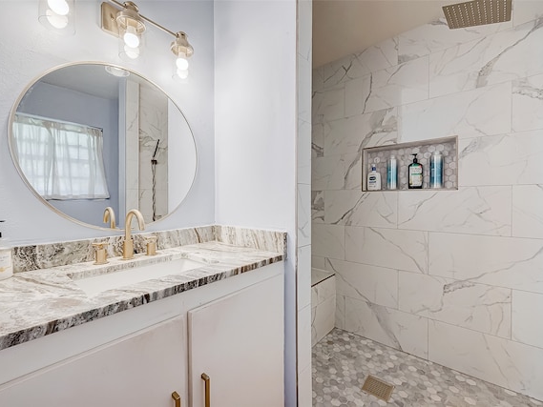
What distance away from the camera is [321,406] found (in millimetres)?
1487

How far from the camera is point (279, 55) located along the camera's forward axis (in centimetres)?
127

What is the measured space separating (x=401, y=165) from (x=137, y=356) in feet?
6.83

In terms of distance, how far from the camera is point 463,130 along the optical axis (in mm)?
1737

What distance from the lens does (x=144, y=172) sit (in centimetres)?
130

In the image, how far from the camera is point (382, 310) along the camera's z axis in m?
2.09

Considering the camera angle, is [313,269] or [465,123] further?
[313,269]

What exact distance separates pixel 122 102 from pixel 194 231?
71cm

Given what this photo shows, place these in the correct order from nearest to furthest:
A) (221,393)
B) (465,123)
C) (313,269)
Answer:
1. (221,393)
2. (465,123)
3. (313,269)

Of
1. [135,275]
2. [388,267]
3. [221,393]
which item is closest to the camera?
[221,393]

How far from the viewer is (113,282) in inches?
40.7

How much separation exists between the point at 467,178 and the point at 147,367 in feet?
6.57

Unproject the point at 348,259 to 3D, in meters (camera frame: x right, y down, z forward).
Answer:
(0.67, 0.48, 2.27)

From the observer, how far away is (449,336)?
5.91ft

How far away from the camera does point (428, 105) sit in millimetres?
1869

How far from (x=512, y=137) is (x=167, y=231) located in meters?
2.05

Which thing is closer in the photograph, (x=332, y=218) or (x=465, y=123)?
(x=465, y=123)

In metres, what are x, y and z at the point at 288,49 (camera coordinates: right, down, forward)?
(0.08, -0.72, 1.23)

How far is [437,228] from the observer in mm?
1840

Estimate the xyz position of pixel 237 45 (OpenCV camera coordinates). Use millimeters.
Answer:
(-189, -874, 1453)

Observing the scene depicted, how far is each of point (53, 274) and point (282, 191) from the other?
0.93 m

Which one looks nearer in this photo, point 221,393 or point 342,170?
point 221,393

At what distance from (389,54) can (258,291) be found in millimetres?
2053
